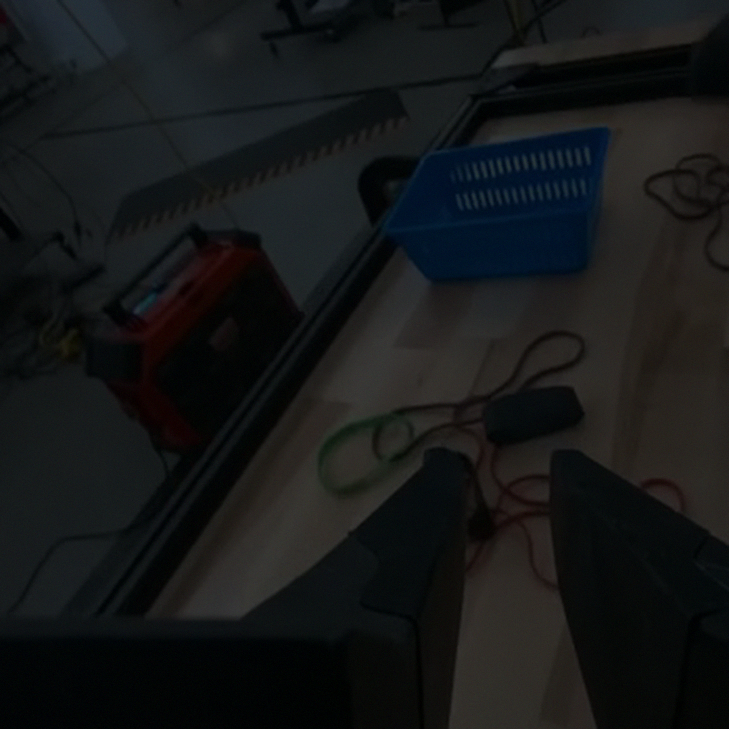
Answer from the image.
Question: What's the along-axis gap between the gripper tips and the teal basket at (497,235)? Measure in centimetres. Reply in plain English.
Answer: Something like 36.7 cm.

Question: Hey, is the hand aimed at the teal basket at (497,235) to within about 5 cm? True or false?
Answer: True.

